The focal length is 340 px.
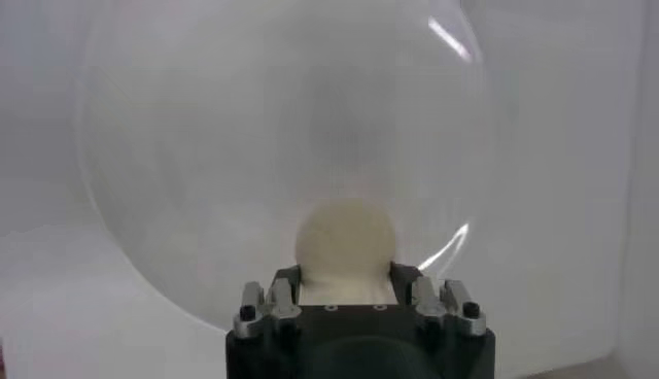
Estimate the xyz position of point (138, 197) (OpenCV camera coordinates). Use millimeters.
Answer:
(-139, 1, 243)

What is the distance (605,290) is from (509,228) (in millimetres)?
163

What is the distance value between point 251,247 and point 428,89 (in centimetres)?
19.8

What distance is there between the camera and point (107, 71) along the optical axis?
0.220 m

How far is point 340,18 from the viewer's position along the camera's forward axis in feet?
0.866

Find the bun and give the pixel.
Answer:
(343, 242)

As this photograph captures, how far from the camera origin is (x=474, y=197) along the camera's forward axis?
31.5 centimetres

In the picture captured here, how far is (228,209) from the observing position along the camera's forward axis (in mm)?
265

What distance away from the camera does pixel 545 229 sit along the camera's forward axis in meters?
0.351

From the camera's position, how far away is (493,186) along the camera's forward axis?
1.069 ft

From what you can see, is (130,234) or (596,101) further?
(596,101)

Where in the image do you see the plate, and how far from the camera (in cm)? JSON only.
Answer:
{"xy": [207, 154], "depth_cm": 25.6}

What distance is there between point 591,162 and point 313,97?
0.304 m

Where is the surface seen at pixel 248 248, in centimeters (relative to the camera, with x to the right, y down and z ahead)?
(-6.7, 4.2, 27.3)

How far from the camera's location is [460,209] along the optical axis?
31.5 cm

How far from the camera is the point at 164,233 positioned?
0.826 ft

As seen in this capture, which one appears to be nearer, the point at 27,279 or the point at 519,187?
the point at 27,279

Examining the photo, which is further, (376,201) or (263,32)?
(376,201)
